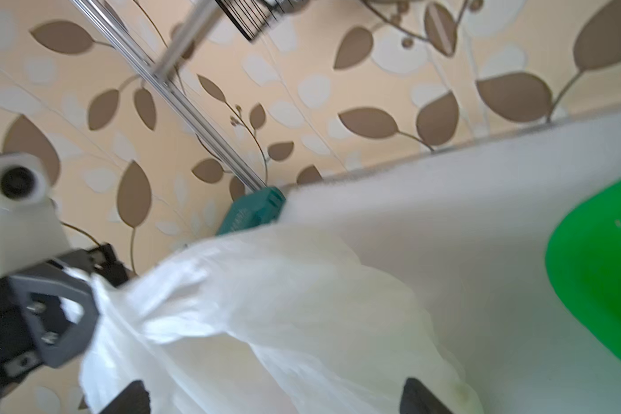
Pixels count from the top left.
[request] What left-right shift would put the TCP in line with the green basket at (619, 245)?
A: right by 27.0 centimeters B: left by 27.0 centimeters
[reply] A: right by 27.0 centimeters
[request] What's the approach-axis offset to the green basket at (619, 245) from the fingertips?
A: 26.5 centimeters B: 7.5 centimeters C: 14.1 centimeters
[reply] C: 14.1 centimeters
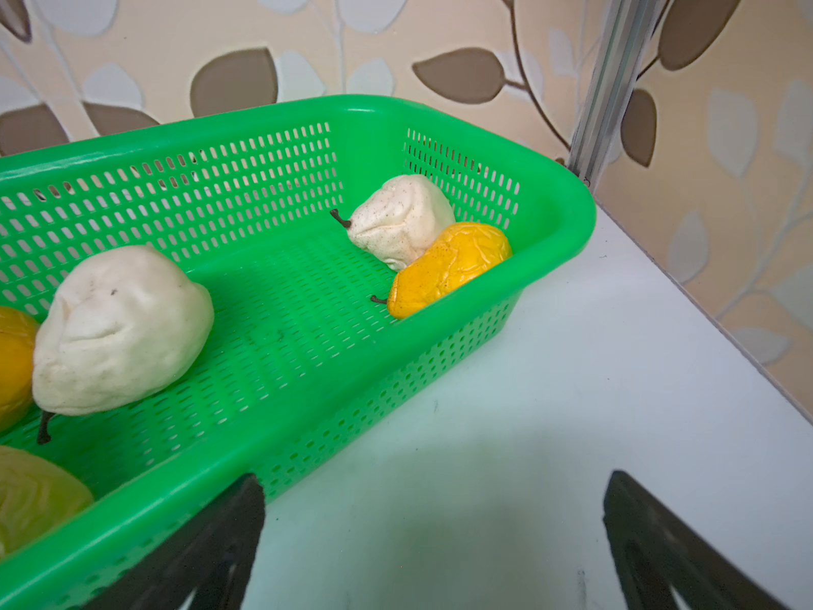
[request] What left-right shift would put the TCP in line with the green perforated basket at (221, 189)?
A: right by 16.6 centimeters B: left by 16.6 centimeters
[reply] B: left by 16.6 centimeters
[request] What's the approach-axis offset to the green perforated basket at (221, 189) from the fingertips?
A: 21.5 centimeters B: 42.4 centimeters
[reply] A: 21.5 centimeters
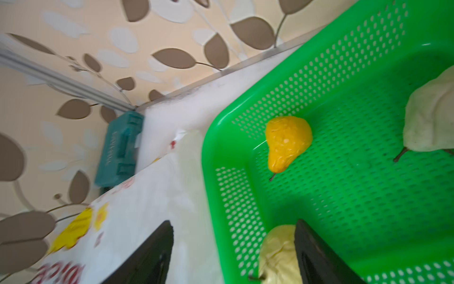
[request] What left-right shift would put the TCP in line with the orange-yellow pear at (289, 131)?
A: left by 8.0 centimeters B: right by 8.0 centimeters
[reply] B: right by 8.0 centimeters
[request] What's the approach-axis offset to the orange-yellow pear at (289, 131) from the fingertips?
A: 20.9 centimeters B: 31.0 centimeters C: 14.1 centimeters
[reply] C: 14.1 centimeters
